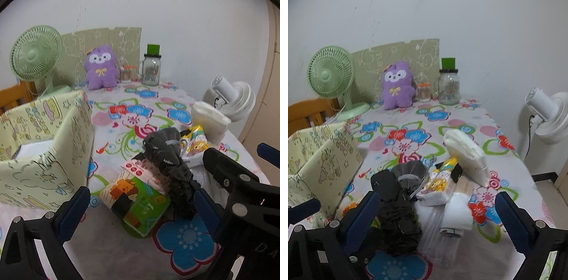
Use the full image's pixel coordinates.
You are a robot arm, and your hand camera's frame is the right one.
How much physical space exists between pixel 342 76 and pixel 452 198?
54.0cm

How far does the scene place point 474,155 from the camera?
174mm

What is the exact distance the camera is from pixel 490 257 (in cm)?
12.3

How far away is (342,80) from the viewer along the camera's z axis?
45.1 centimetres

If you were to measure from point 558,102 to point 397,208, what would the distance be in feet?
2.517

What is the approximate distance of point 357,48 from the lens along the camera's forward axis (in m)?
0.562

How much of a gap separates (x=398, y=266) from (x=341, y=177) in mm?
172

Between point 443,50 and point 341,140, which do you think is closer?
point 341,140

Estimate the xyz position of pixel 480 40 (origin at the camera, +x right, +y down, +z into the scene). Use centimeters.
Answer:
(23.1, -46.3, 53.3)

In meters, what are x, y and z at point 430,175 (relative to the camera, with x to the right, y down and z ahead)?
(0.004, 0.055, 0.227)

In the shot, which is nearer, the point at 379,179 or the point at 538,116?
the point at 379,179

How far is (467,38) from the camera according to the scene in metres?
0.536

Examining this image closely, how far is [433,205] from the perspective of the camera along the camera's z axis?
0.660ft

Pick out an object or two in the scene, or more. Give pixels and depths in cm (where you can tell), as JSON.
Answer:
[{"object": "folded white towel", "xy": [458, 210], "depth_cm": 15.8}, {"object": "yellow cartoon tissue packet", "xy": [440, 181], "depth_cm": 18.7}, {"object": "purple plush", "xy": [396, 86], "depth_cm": 55.2}, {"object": "white pad pack", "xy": [466, 150], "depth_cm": 18.2}, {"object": "wooden chair", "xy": [295, 117]}, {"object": "open pale-yellow fabric box", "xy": [311, 164], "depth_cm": 15.6}]

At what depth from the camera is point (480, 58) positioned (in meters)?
0.580

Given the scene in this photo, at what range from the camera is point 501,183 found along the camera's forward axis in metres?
0.221

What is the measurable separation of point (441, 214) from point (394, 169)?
0.103 metres

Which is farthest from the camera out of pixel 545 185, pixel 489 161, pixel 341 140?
pixel 545 185
